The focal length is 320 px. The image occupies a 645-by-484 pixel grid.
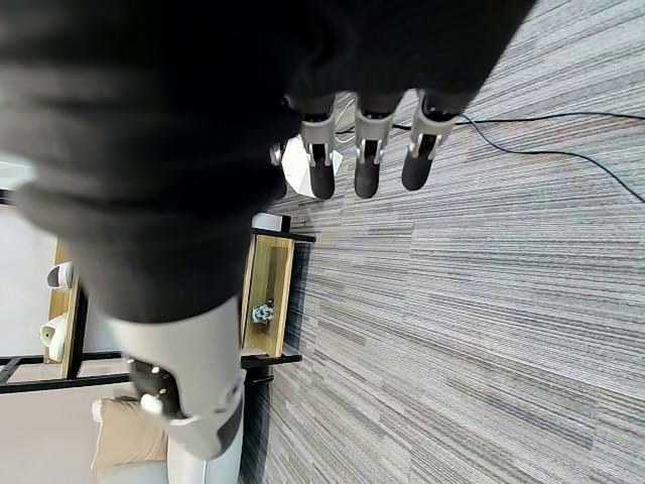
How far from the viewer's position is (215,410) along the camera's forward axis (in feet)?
0.233

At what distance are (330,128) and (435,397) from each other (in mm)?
834

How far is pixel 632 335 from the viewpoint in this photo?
1.650ft

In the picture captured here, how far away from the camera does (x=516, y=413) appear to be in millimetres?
637

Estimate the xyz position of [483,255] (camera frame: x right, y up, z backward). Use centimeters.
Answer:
(40.2, 0.8, -73.3)

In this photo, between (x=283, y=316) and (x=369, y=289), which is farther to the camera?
(x=283, y=316)

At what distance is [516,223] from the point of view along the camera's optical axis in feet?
2.227

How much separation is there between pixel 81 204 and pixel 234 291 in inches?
1.19

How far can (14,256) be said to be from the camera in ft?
3.612

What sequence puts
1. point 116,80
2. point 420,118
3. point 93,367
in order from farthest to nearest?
point 93,367 > point 420,118 > point 116,80

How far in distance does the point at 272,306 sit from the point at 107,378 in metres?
0.663

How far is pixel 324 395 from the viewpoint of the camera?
3.932 feet

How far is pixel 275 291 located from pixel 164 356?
1.365m

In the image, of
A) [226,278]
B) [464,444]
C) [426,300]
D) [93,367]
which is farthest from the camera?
[93,367]

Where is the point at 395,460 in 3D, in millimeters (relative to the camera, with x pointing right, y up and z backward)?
(240, -561, -884)

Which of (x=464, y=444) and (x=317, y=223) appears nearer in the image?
(x=464, y=444)

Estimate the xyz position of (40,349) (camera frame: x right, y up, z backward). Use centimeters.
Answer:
(-98.1, -32.9, -114.6)

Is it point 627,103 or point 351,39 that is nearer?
point 351,39

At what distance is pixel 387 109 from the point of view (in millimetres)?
121

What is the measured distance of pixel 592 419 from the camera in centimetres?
53.3

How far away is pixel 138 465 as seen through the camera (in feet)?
5.336

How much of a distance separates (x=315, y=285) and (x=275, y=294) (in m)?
0.200

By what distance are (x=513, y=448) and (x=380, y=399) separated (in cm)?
38.0
